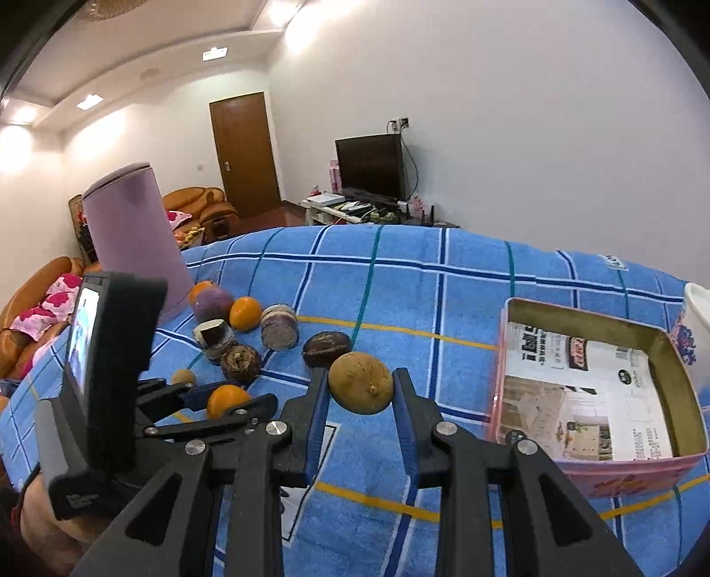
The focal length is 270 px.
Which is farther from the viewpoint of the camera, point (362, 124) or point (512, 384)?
point (362, 124)

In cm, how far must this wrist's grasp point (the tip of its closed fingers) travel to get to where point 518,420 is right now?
13.0

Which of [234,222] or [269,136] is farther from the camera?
[269,136]

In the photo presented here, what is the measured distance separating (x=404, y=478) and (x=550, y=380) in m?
0.147

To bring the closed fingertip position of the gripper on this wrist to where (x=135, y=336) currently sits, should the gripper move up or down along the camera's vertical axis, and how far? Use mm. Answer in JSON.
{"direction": "up", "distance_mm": 25}

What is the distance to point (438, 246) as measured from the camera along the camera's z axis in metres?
0.292

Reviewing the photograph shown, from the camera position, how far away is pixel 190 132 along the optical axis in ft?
9.581

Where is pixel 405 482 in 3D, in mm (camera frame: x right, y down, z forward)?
(29, 107, 140)

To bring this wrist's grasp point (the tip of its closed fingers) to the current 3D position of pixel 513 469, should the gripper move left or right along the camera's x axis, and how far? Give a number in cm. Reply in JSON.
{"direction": "right", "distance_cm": 4.4}

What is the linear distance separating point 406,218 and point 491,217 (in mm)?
486

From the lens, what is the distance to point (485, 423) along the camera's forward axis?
170 mm

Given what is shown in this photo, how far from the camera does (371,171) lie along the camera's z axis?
1761 millimetres

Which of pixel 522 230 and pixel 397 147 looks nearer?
pixel 522 230

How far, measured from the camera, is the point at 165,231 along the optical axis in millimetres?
310

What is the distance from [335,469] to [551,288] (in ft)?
0.860

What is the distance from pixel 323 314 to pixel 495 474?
9.68 inches

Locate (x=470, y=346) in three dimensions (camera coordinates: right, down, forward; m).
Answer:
(0.103, 0.038, 0.235)

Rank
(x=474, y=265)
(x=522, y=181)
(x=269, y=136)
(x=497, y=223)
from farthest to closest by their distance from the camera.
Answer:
(x=269, y=136), (x=497, y=223), (x=522, y=181), (x=474, y=265)

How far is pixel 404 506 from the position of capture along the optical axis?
0.415 ft

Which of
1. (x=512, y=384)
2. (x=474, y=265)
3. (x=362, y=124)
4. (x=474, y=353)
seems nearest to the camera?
(x=512, y=384)

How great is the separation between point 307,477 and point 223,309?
261mm

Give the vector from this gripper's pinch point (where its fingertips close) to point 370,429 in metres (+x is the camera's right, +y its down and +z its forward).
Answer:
(0.007, 0.049, 0.047)

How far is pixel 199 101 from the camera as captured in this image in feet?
8.985

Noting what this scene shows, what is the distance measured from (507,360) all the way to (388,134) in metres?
1.801

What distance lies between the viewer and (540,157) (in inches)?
34.12

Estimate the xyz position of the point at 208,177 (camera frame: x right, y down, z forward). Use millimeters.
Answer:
(-2319, -1988, 3430)

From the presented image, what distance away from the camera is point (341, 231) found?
0.343m
